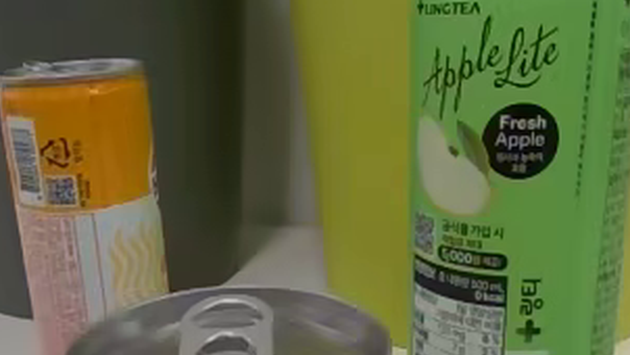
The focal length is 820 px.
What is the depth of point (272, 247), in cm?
51.6
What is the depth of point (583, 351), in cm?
23.4
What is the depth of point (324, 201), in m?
0.385
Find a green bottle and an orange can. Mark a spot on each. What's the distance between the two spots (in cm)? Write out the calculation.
Green bottle: pixel (526, 40), depth ~ 20.3 cm
Orange can: pixel (80, 155), depth ~ 27.5 cm
Gap across the image ~ 12.7 cm
Depth gap = 27.5 - 20.3 = 7.2 cm
Straight-line distance = sqrt(gap across the image**2 + depth gap**2) = sqrt(12.7**2 + 7.2**2) = 14.6 cm
